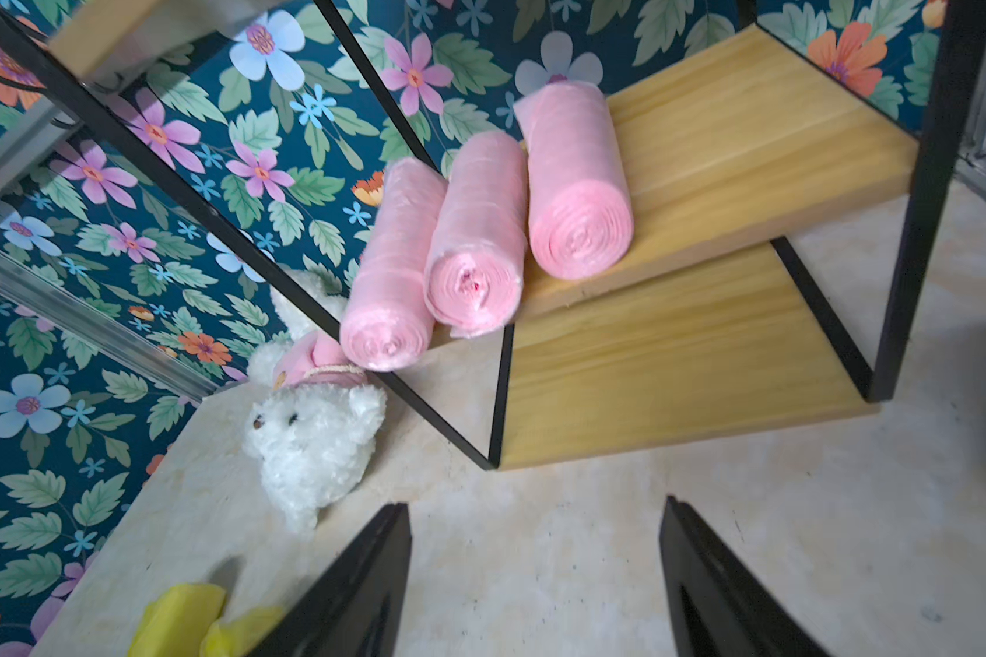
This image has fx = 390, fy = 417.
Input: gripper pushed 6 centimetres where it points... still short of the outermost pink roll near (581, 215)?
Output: Yes.
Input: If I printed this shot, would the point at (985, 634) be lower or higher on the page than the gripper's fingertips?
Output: In the shot, the point at (985, 634) appears lower than the gripper's fingertips.
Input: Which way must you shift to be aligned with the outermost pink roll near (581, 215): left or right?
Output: Hmm, right.
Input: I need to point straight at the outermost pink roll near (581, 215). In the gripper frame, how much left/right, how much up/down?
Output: Go 1.9 centimetres right and 4.3 centimetres up.
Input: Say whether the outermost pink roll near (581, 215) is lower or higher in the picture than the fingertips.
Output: In the picture, the outermost pink roll near (581, 215) appears higher than the fingertips.
